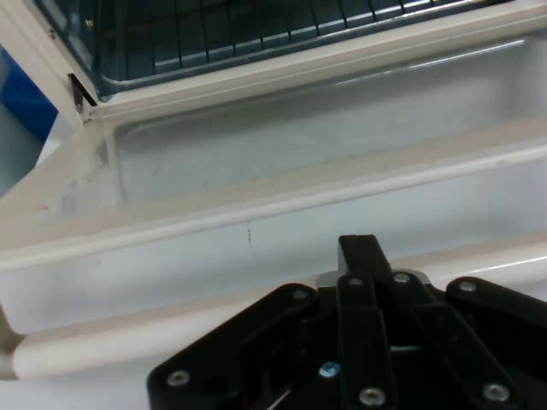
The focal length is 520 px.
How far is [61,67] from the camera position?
40.7 cm

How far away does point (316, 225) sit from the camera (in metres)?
0.41

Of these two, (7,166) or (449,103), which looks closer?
(449,103)

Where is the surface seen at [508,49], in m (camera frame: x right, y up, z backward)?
(0.205, 0.136, -0.458)

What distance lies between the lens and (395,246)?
0.39m

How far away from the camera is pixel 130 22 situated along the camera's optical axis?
48.5cm

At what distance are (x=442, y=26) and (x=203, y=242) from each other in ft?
0.88

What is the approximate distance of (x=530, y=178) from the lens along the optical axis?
1.298 ft

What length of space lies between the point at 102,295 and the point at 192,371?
324 millimetres

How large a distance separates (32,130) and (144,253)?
395mm

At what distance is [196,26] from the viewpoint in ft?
1.59

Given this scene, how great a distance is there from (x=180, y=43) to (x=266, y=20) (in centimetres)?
8.2

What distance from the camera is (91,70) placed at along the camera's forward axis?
44.1 centimetres

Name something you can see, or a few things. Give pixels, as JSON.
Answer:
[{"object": "rounded handle", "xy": [78, 346]}]

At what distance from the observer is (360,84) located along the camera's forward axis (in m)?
0.47

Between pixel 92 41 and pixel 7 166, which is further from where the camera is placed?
pixel 7 166

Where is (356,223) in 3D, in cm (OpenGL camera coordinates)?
(6.4, -1.5, -40.2)
